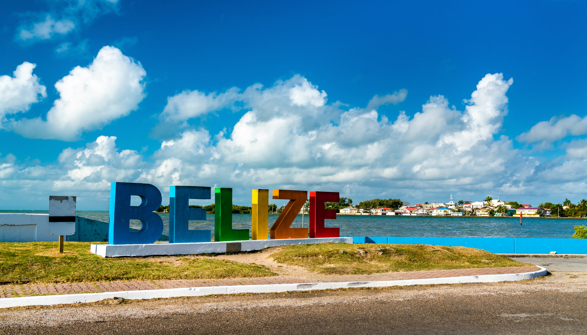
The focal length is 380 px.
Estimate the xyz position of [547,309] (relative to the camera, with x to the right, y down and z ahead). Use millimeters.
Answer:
(5268, 2942, 7965)

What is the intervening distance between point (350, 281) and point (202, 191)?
717 cm

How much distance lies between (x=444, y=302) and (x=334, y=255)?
581 centimetres

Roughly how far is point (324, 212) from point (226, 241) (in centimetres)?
515

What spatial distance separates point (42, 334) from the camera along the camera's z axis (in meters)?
5.77

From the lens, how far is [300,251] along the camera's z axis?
14750mm

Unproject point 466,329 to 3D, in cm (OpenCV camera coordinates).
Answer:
(289, 271, 641)

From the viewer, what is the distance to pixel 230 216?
51.8ft

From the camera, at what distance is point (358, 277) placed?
1138cm

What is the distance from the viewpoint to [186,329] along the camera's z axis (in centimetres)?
616

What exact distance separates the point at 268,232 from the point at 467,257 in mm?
8159

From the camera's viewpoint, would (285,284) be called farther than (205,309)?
Yes

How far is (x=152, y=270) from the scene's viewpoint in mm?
10938

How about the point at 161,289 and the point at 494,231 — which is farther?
the point at 494,231

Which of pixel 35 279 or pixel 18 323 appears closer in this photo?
pixel 18 323

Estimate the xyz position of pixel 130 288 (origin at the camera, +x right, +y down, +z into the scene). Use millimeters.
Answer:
(-3799, 2815, 8953)

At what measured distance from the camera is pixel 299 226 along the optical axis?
66562mm

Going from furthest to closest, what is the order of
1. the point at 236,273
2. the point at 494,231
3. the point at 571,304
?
the point at 494,231
the point at 236,273
the point at 571,304

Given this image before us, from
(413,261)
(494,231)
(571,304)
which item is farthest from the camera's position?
(494,231)

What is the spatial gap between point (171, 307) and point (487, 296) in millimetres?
7311

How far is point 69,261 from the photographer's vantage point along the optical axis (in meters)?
11.1

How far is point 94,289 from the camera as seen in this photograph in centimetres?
873

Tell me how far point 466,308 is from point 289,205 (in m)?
10.3
